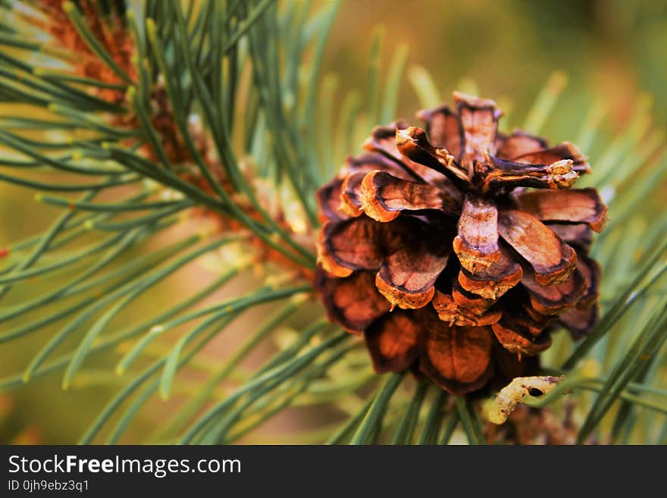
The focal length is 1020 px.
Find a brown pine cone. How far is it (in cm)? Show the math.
Pixel: (458, 245)
Edge pixels: (320, 266), (602, 225)
Size in the image = √((602 − 320)² + (266 − 225)²) = 285 px
Physical size ≈ 4.3 cm
Distance from the camera = focal length × physical size / size in the image = 1020 × 4.3 / 285 = 15.4 cm
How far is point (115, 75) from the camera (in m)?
0.175
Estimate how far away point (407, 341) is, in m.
0.157
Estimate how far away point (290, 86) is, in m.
0.203
